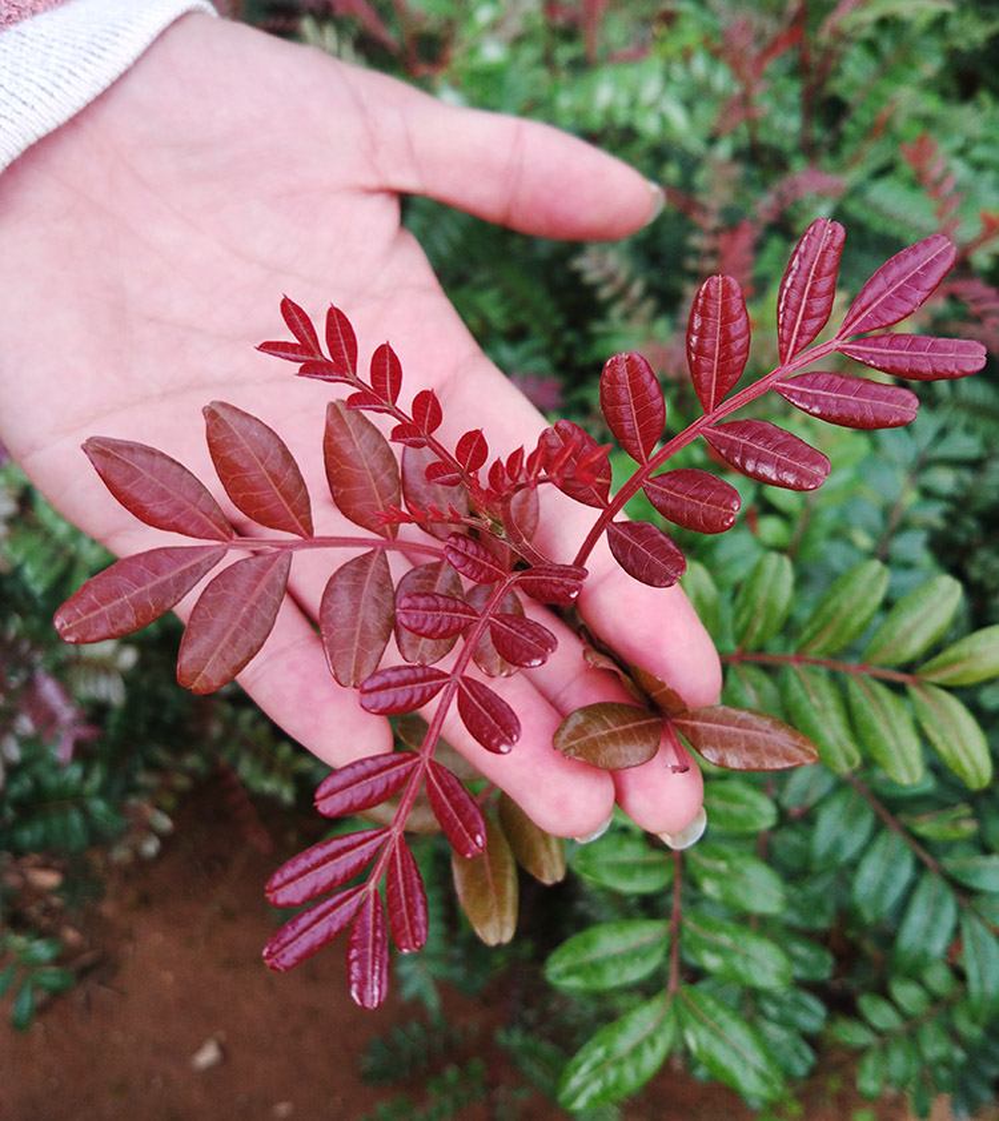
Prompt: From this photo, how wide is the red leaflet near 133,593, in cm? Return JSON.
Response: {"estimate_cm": 1.1}

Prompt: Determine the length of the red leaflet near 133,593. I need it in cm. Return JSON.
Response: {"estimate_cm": 3.1}

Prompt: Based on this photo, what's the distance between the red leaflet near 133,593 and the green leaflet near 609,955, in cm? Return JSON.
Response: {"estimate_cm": 12.7}

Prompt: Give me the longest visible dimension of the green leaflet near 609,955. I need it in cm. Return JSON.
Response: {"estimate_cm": 2.7}

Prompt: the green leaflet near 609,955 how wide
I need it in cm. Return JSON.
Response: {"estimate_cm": 1.4}

